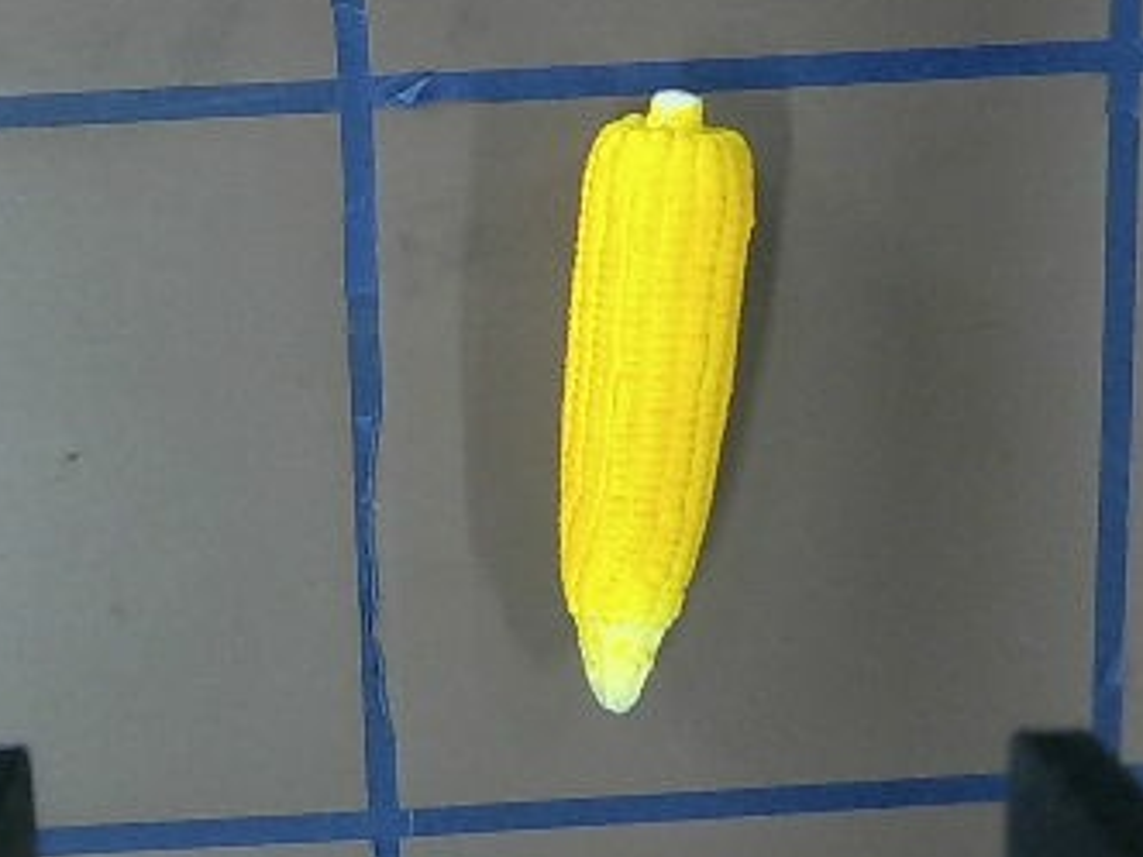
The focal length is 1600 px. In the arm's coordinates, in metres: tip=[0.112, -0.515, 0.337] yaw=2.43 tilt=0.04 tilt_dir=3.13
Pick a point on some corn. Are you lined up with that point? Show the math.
Corn: at (662, 407)
Where the gripper would land: (406, 304)
Gap right in the picture ≈ 0.072 m
Gap up in the picture ≈ -0.025 m
Picture right, in the arm's axes = (cos(yaw), sin(yaw)) = (cos(2.43), sin(2.43)) = (-0.757, 0.653)
Picture up, in the arm's axes = (-sin(yaw), cos(yaw)) = (-0.653, -0.757)
Move = gap right × picture right + gap up × picture up = 0.072 × (-0.757, 0.653) + (-0.025) × (-0.653, -0.757) = (-0.038, 0.066) m
Target = tip + move = (0.112, -0.515) + (-0.038, 0.066) = (0.074, -0.449) m
Length of the move = √((-0.038)² + 0.066²) = 0.076 m
Lined up (within 0.02 m)? 0.076 ≥ 0.02, so no
